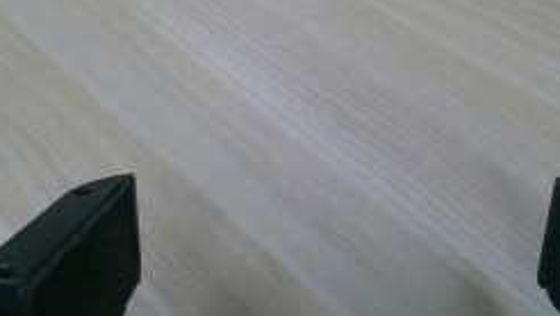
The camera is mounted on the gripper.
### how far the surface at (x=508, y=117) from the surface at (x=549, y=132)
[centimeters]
My estimate is 1.1 cm.

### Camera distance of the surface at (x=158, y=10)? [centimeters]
That's 16.1 cm.

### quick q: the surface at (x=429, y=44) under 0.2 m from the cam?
yep

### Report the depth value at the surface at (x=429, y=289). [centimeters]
The surface at (x=429, y=289) sits about 11.7 cm away.

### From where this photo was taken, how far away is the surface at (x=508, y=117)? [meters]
Looks like 0.136 m.

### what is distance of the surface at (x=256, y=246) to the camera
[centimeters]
The camera is 12.4 cm from the surface at (x=256, y=246).

